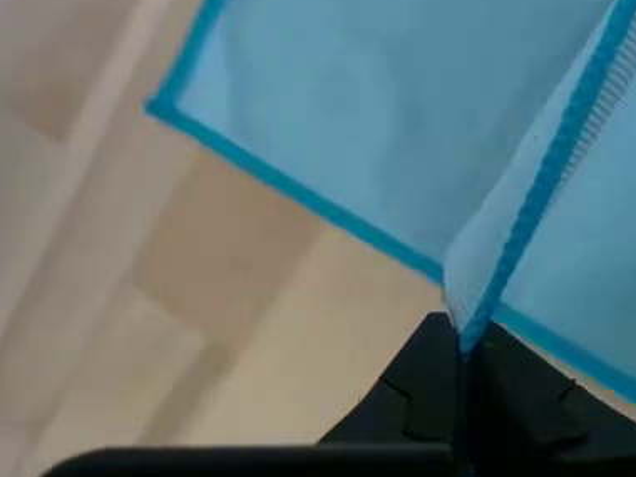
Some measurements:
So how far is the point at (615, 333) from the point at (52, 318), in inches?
7.4 inches
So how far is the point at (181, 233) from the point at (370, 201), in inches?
2.5 inches
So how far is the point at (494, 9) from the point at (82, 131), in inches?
5.5 inches
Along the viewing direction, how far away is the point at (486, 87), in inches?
6.3 inches
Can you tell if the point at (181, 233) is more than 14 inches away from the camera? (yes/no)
No
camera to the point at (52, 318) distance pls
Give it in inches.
8.0 inches
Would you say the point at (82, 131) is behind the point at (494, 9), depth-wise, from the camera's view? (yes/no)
Yes
